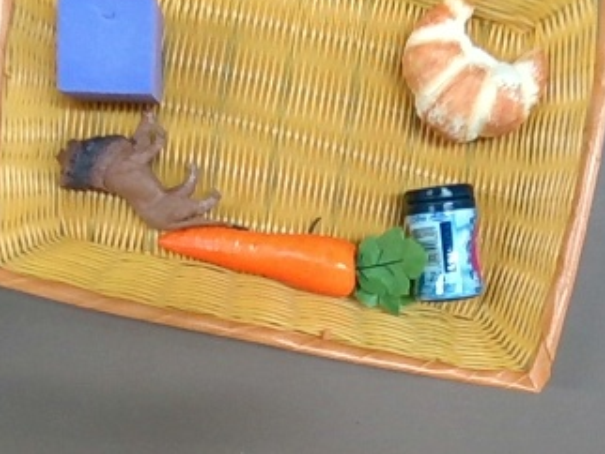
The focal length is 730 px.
[request] What is the distance between the surface at (523,2) and the surface at (265,36), measured point to point in mm? Just the number.
[reply] 180
[request] What is the true 3D distance from the surface at (361,53) to the surface at (399,389) in mm? Just the number.
[reply] 248
[request] In three-dimensional space, how far apart are the surface at (324,212) and the surface at (55,113) in mm? Just the number.
[reply] 201
[request] Does the gap between the lens and the surface at (523,2) exceed 710 millimeters?
[reply] no
[request] What is the depth value of the surface at (108,179) in mm? Just the number.
[reply] 505
[request] Checking: how far is the surface at (265,36) from my camera right now in mm? Just the number.
[reply] 536
[request] distance from camera to the surface at (399,389) in mm? Just the number.
[reply] 539
